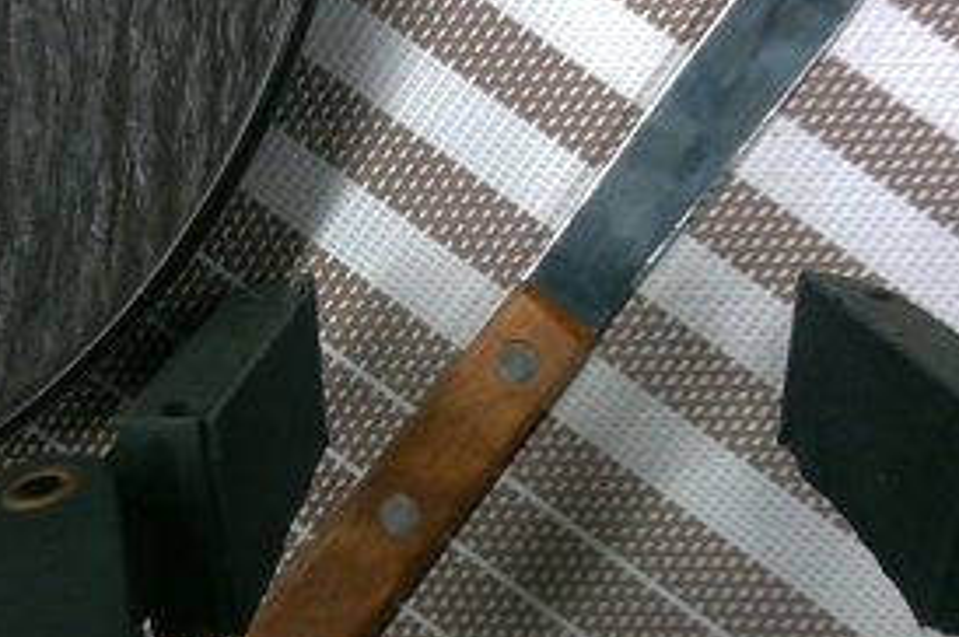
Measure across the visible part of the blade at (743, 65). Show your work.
Actual span ≈ 1.4 cm
Edge pixels: (707, 38), (783, 95)
Span in pixels = √((783 − 707)² + (95 − 38)²) = 95 px
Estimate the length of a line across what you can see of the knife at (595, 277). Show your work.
Actual span ≈ 1.3 cm
Edge pixels: (555, 246), (624, 300)
Span in pixels = √((624 − 555)² + (300 − 246)²) = 88 px
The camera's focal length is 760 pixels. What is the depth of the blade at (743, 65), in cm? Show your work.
Distance = focal length × actual span ÷ span in pixels = 760 × 1.4 ÷ 95 = 11.2 cm
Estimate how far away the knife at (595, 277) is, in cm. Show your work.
Distance = focal length × actual span ÷ span in pixels = 760 × 1.3 ÷ 88 = 11.2 cm
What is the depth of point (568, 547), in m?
0.122
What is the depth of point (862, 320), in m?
0.080
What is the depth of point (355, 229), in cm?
12.3
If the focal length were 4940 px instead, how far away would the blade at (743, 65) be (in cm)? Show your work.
Distance = focal length × actual span ÷ span in pixels = 4940 × 1.4 ÷ 95 = 72.8 cm
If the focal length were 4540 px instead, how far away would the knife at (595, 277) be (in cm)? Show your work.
Distance = focal length × actual span ÷ span in pixels = 4540 × 1.3 ÷ 88 = 67.1 cm
